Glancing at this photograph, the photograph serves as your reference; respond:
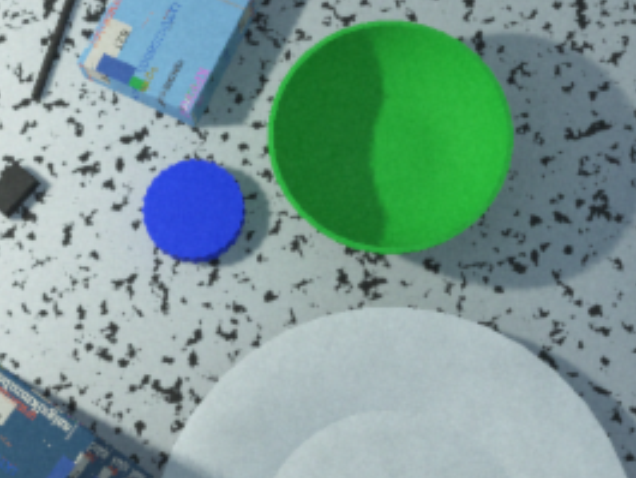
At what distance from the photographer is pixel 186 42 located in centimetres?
80.3

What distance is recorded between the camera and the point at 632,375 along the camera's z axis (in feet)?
2.551

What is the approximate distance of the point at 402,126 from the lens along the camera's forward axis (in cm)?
81.0

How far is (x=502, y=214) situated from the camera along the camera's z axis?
80.1 cm

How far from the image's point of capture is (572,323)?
0.785 m

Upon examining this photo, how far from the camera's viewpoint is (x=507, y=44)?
824 millimetres

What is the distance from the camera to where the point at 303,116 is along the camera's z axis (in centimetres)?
79.9

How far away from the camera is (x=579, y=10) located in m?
0.828

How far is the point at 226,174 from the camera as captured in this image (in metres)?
0.798
